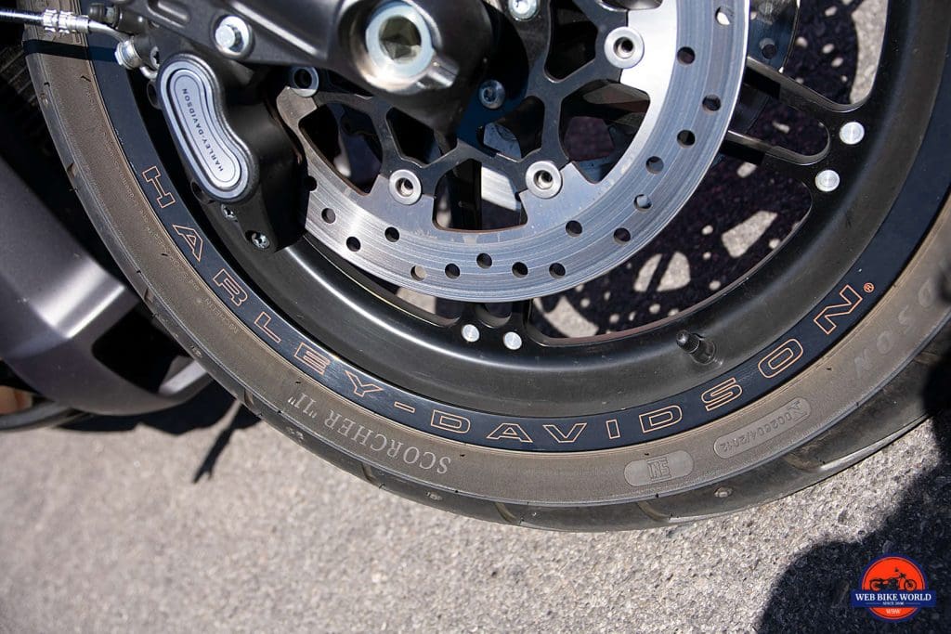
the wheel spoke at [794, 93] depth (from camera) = 946 mm
